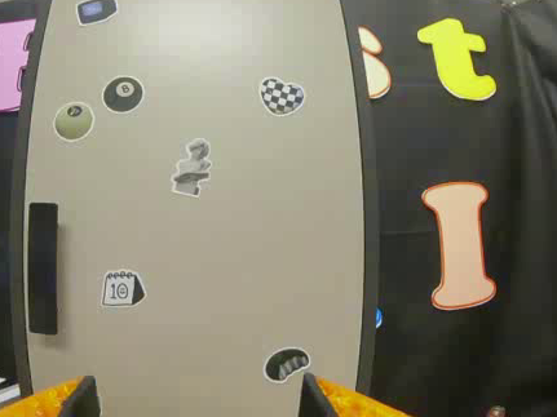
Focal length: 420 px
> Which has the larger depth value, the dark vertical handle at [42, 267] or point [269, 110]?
Point [269, 110]
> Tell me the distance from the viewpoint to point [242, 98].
41.5 cm
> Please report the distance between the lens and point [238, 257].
39.7 cm
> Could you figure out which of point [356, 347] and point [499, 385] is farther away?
Point [499, 385]
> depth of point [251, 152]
41.0 cm
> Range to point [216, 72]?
41.4 cm
